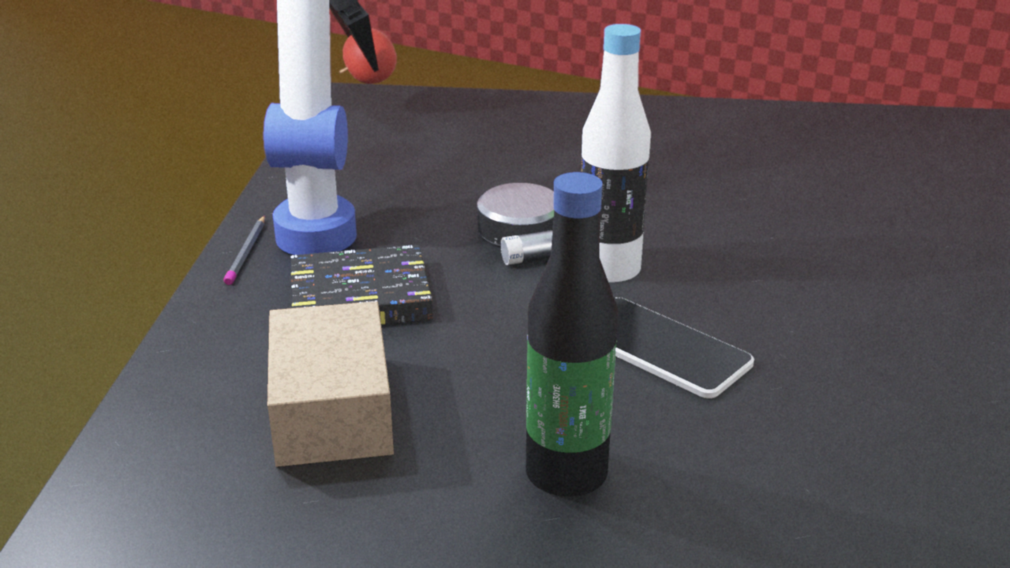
Query: Which one's further back, the pencil at pixel x=244, y=252 or the phone at pixel x=677, y=351?
Result: The pencil.
Query: Which one's further back, the spot at x=484, y=201 or the spot at x=507, y=423?
Result: The spot at x=484, y=201.
Query: Which one's further back, the spot at x=593, y=402 or the box at pixel x=365, y=282?
Result: The box at pixel x=365, y=282.
Query: Which one's further back, the can at pixel x=514, y=211 or the spot at x=43, y=105?
Result: The spot at x=43, y=105.
